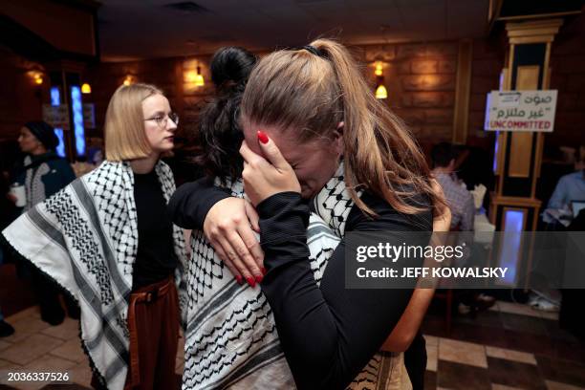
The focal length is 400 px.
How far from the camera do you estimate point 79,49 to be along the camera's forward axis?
4922mm

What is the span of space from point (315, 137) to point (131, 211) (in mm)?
1291

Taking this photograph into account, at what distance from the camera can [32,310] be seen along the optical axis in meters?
3.37

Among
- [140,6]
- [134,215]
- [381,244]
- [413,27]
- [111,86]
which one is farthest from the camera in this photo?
[111,86]

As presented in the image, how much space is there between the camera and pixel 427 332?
9.99 ft

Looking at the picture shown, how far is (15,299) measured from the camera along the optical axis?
3.60m

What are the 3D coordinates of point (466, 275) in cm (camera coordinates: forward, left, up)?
(306, -133, -62)

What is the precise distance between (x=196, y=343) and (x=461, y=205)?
264 centimetres

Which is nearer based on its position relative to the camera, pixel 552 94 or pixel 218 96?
pixel 218 96

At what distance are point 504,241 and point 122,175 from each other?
3316 millimetres

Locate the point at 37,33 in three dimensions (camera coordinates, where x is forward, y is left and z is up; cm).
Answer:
(444, 282, 178)

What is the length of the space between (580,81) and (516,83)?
404 cm

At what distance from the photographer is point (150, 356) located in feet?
5.78

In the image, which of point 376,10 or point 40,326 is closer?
point 40,326

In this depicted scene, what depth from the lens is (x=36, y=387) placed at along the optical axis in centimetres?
236

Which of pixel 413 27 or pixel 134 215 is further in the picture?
pixel 413 27

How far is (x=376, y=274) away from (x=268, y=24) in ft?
19.9

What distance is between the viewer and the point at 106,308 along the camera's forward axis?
168cm

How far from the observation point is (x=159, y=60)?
9.41m

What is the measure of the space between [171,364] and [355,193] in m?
1.64

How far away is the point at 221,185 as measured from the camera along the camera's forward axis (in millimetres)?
827

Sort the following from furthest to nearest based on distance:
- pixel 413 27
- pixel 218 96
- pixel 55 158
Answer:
pixel 413 27 > pixel 55 158 > pixel 218 96

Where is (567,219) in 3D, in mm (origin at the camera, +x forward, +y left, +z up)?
(3318, -2272, -202)
